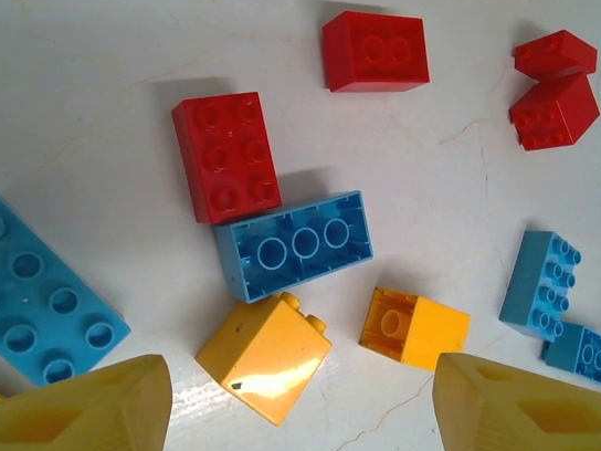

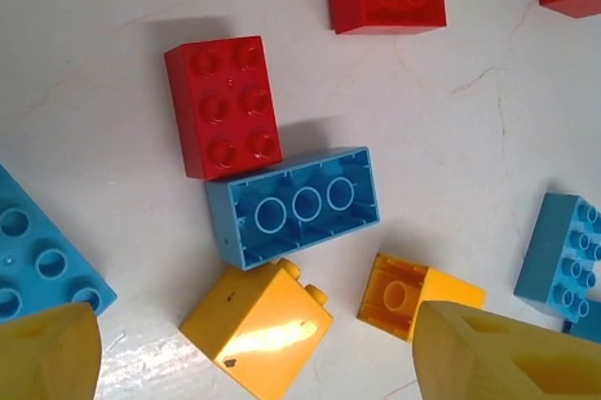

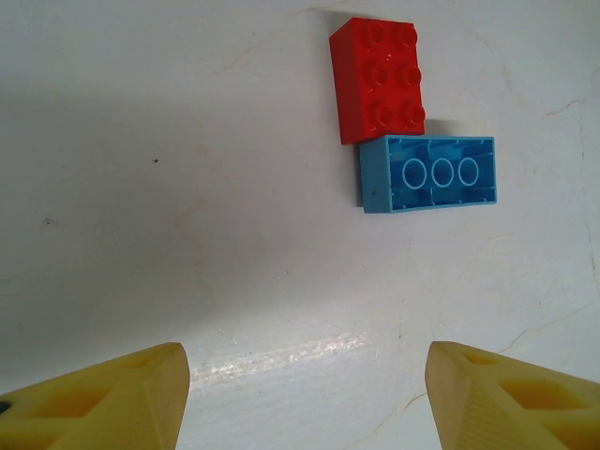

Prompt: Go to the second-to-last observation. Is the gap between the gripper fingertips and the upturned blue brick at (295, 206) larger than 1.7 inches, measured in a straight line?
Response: Yes.

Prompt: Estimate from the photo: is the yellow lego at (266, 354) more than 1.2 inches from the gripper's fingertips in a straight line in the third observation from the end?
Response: Yes.

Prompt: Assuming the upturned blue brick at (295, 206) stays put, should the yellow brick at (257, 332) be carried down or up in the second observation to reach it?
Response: up

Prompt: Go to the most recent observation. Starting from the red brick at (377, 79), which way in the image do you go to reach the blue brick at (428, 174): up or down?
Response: down

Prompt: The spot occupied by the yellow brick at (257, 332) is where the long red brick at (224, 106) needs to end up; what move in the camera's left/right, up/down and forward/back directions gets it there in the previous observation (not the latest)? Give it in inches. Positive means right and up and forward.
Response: [+0.5, -3.0, -0.3]

